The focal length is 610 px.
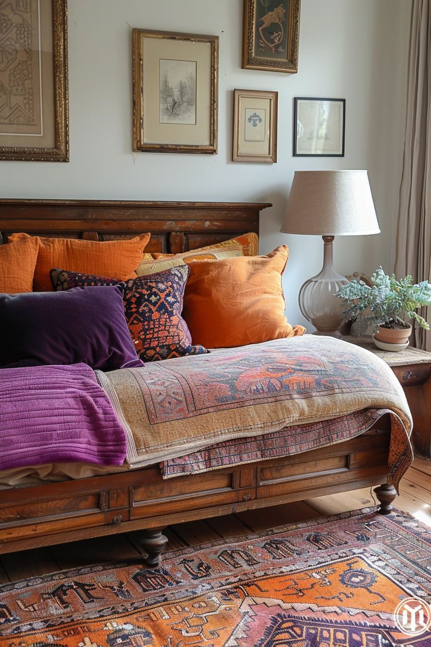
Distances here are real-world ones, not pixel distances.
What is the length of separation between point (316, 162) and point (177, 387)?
1788mm

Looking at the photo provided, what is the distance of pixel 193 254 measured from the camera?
2822 millimetres

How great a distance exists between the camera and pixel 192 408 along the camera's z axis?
6.14ft

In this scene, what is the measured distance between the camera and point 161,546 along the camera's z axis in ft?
6.25

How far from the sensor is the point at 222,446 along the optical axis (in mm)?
1903

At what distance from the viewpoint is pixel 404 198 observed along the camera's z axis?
3.27m

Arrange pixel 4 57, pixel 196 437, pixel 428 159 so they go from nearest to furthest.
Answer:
1. pixel 196 437
2. pixel 4 57
3. pixel 428 159

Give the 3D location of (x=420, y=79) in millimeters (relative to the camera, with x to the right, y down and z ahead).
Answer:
(1045, -1243, 3094)

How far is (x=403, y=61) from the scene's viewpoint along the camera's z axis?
3.25 m

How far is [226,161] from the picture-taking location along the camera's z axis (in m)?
3.03

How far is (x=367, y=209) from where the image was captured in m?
2.88

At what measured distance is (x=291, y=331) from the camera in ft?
8.62

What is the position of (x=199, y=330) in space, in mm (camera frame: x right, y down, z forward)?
(-65, 31, 2533)

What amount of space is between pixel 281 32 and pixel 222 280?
1350mm

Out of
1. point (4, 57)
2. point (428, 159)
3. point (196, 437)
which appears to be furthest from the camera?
point (428, 159)

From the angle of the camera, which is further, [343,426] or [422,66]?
[422,66]

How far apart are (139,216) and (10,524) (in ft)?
5.18

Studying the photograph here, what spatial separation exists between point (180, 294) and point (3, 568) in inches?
46.2

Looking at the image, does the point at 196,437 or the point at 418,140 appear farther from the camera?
the point at 418,140

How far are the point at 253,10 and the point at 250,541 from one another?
7.87 ft

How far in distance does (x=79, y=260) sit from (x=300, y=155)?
1.33m

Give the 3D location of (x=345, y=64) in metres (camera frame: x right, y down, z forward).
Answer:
(0.68, -1.36, 3.18)

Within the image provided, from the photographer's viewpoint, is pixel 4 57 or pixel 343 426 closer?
pixel 343 426
